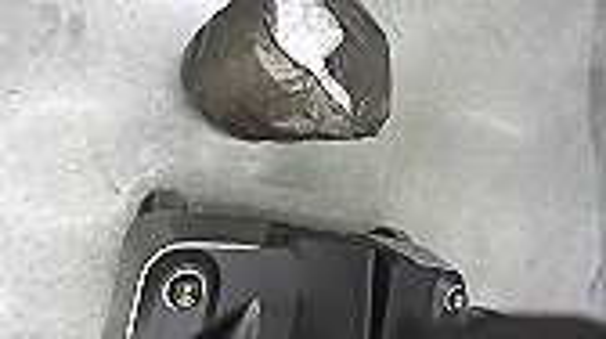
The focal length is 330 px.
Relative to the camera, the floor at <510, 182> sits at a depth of 126.1 centimetres.
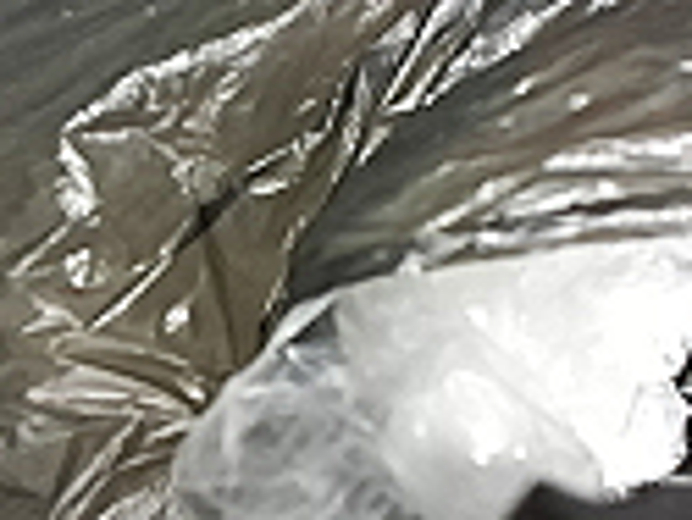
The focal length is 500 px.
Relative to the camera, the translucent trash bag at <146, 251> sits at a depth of 13.9 centimetres.
